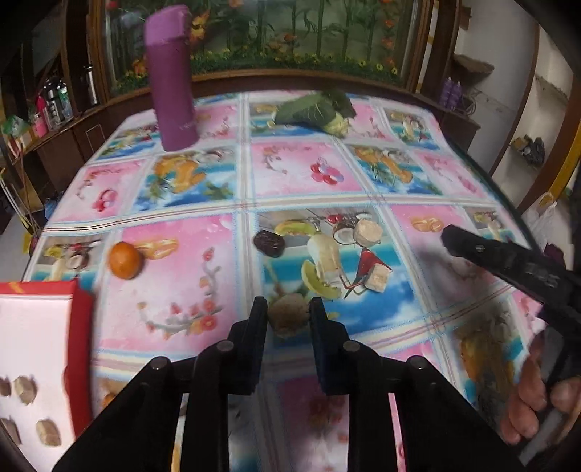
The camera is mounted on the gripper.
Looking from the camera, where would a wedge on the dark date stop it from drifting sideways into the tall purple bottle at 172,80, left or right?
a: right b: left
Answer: b: left
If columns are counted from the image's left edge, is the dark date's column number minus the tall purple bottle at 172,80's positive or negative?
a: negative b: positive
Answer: b: positive
